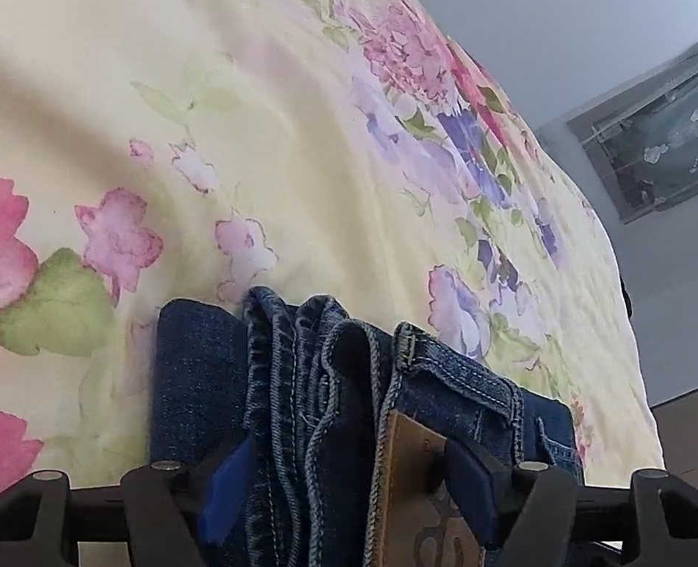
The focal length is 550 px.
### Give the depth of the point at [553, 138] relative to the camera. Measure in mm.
2145 millimetres

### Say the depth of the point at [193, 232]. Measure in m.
0.175 metres

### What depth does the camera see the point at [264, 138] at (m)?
0.230 metres

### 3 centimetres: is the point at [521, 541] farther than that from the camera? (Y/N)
Y

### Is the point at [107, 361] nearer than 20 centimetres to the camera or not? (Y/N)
Y

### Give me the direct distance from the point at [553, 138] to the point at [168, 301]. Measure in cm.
227.2 centimetres

